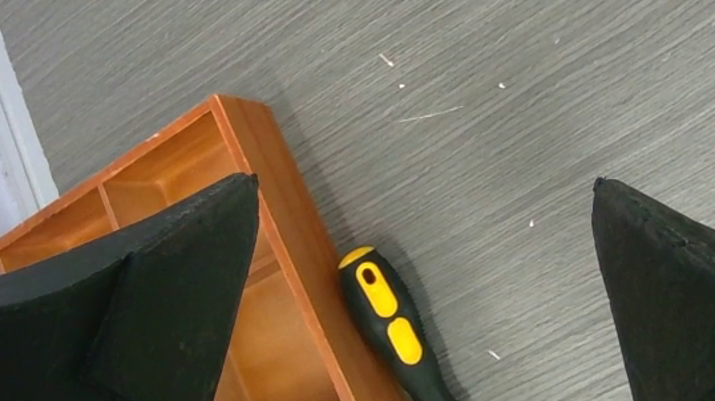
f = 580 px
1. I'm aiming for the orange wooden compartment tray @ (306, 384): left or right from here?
left
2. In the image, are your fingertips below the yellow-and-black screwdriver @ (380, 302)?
no
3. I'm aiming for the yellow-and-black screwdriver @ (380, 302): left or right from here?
left
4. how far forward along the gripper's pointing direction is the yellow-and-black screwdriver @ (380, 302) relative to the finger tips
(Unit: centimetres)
3.0 cm
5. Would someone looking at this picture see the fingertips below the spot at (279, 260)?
no
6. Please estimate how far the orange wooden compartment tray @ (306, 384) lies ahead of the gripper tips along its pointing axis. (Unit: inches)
0.3 in
